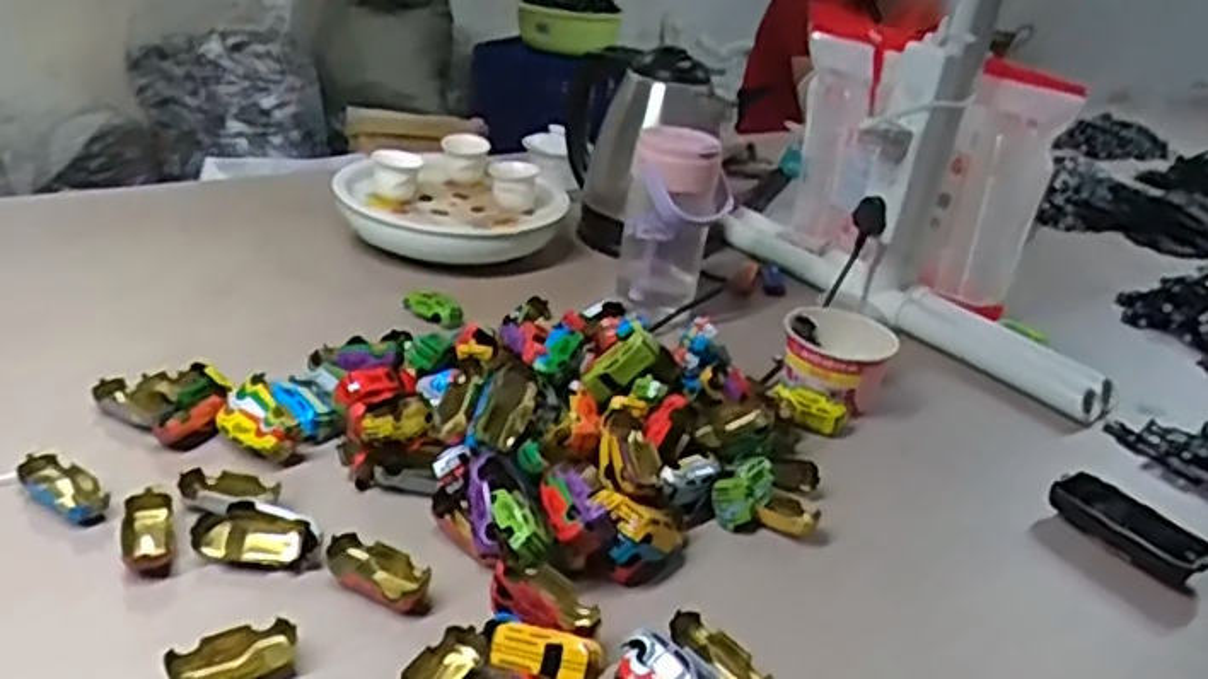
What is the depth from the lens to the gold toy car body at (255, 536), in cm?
58.6
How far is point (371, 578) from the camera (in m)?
0.566
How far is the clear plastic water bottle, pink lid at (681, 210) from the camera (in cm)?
93.5
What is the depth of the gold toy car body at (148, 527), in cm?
58.7
